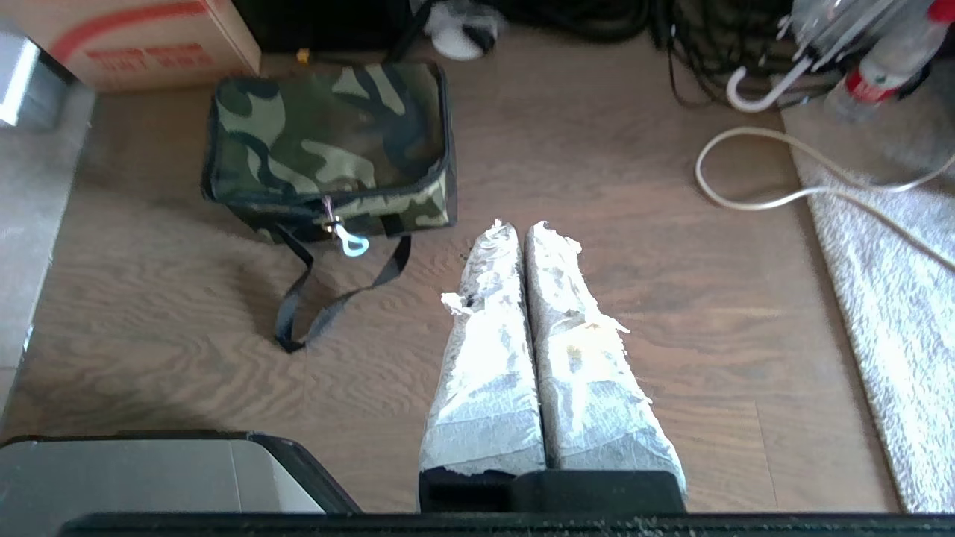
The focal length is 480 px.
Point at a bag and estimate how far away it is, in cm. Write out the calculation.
Pixel: (330, 168)
Edges: (316, 69), (343, 306)
Apparent size = sqrt((343 - 316)^2 + (306 - 69)^2) = 239 px
Actual size: about 32.7 cm
Depth = focal length * actual size / apparent size = 480 * 32.7 / 239 = 65.7 cm
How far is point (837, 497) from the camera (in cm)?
60.1
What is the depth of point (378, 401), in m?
0.668
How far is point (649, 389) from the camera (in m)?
0.650
